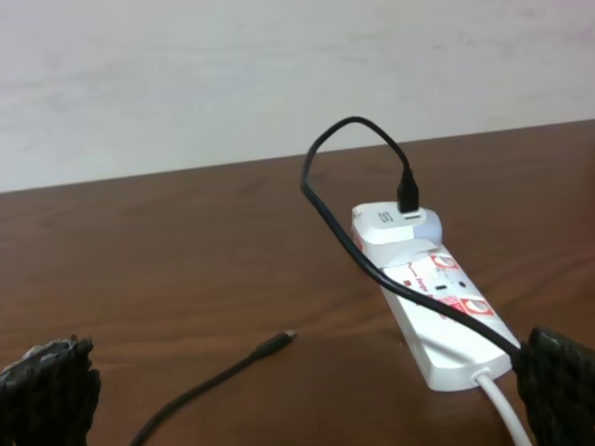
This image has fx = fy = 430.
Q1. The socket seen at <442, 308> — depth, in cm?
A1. 28.6 cm or so.

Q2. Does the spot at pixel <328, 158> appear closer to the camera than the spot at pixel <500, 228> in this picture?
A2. No.

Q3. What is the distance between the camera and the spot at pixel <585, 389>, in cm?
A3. Estimated at 7.5 cm.

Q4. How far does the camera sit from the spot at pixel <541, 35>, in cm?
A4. Its depth is about 56.5 cm.

